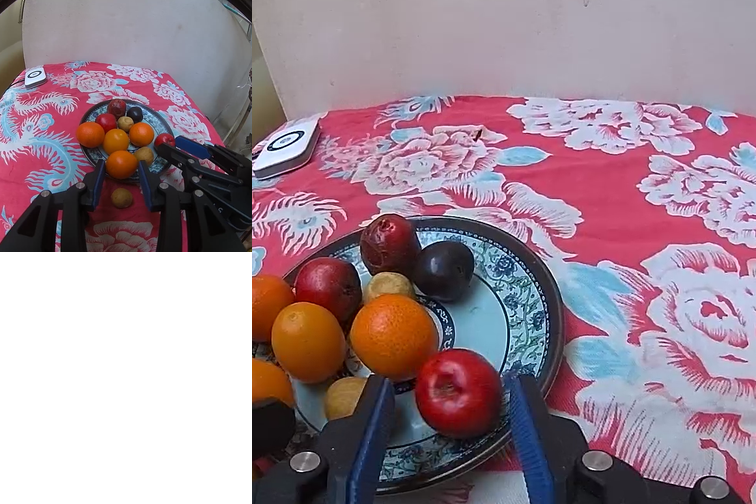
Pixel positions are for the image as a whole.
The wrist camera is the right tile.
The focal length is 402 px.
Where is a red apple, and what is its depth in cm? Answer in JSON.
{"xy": [459, 393], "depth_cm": 12.1}
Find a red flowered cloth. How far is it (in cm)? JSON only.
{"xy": [714, 314], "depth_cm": 15.6}
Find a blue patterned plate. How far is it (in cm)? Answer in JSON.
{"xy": [518, 275], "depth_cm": 18.2}
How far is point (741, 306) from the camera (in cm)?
15.6
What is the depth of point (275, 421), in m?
0.115
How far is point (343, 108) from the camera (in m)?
0.427
